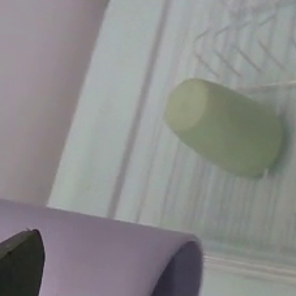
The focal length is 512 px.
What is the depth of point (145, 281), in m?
0.198
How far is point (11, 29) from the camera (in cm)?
86.2
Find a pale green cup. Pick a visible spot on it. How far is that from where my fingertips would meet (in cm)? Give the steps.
Where the fingertips would meet: pixel (184, 239), depth ≈ 14.9 cm
Pale green cup: pixel (224, 127), depth ≈ 45.4 cm
Ahead = object depth - fingertip depth = 45.4 - 14.9 = 30.5 cm
Right of the fingertips ≈ 3.4 cm
Down from the fingertips ≈ -6.5 cm
Straight-line distance = sqrt(ahead^2 + right^2 + down^2) = sqrt(30.5^2 + 3.4^2 + (-6.5)^2) = 31.4 cm
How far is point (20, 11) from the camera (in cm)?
87.1
